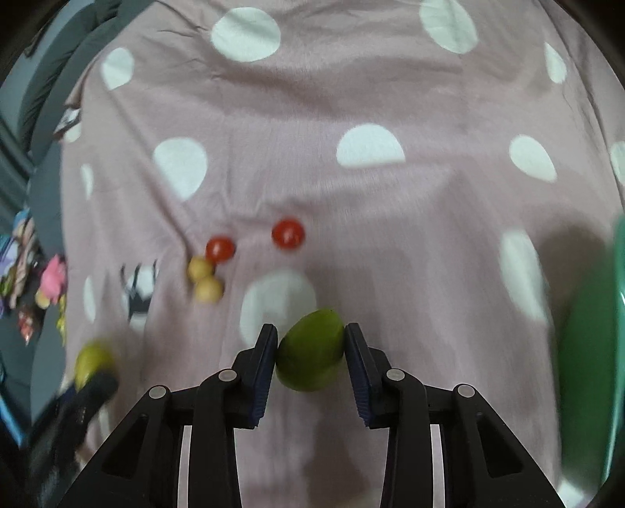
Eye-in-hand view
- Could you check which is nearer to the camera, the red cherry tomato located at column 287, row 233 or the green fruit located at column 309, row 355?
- the green fruit
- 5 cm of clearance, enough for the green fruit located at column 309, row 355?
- yep
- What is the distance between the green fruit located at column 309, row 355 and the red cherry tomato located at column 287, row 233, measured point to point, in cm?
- roughly 12 cm
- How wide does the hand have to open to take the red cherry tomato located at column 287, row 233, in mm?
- roughly 28 mm
